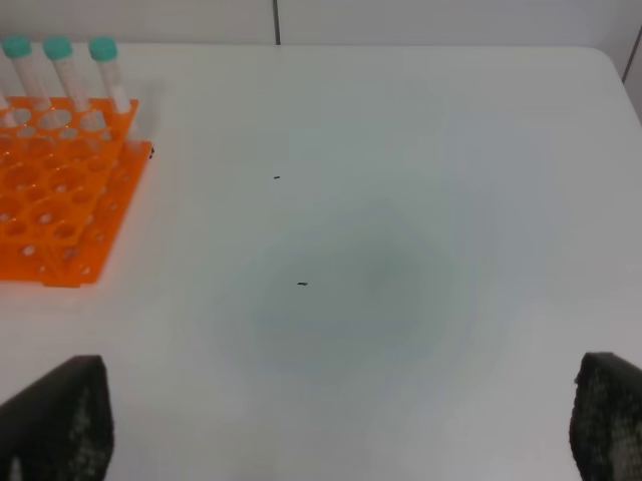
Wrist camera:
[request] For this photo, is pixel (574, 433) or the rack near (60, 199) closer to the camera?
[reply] pixel (574, 433)
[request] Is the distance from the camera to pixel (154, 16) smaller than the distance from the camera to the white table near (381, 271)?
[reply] no
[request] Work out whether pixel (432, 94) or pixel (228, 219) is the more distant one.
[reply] pixel (432, 94)
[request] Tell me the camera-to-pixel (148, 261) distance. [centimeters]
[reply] around 48.5 centimeters
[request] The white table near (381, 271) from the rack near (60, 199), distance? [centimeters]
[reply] around 24.8 centimeters
